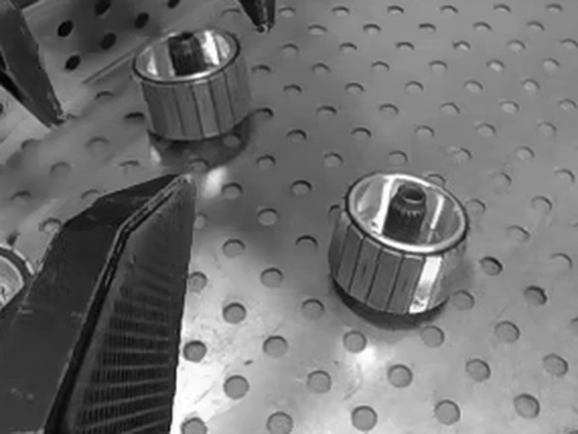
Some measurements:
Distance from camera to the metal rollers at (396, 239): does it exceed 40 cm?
no
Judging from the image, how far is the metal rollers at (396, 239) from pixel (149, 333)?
13.4 cm
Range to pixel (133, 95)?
26.7 cm
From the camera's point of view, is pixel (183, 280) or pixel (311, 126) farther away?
pixel (311, 126)
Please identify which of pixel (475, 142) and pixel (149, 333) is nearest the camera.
pixel (149, 333)
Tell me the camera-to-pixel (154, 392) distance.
8.4 cm
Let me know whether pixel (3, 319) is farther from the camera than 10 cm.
no
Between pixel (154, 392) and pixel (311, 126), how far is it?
18.6 cm
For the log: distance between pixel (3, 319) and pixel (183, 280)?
3.3 cm
